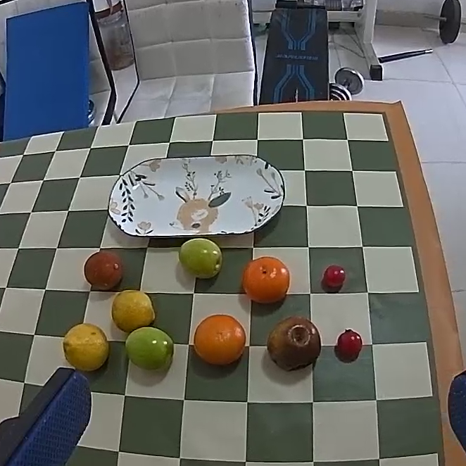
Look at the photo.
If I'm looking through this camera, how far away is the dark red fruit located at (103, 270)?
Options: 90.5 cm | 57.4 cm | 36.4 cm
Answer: 57.4 cm
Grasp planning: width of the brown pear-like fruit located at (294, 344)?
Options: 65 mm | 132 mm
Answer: 65 mm
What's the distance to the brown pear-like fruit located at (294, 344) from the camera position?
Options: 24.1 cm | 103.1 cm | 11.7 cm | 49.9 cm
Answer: 49.9 cm
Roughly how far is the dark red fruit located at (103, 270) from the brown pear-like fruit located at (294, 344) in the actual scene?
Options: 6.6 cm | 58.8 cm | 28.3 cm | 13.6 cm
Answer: 28.3 cm
